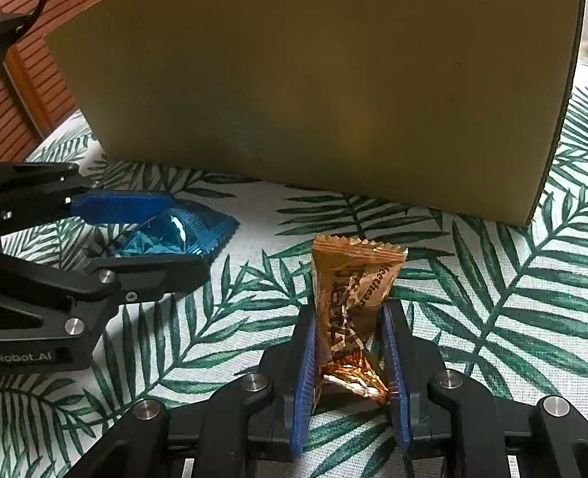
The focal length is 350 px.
Give the range difference of the tall cardboard box located at (334, 86) relative to the spot at pixel (78, 366). (Unit: cm) Format: JSON
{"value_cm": 2.4}
Give the range difference of the spot at pixel (230, 321) relative to the copper-wrapped bar located at (351, 297). (Unit: cm) Format: JSON
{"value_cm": 3.2}
Give the range difference of the spot at pixel (429, 154) relative to the spot at pixel (256, 450). (Unit: cm) Format: JSON
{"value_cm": 6.0}
Give the range difference of the spot at pixel (583, 95) relative to the spot at pixel (461, 416). (Unit: cm) Format: JSON
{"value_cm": 12.2}
Say the depth of the spot at pixel (107, 164). (Unit: cm) Format: JSON
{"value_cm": 26.2}
What's the length of the vector from the spot at pixel (230, 321) to the copper-wrapped bar located at (351, 297)? (Unit: cm) Format: JSON
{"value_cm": 5.7}
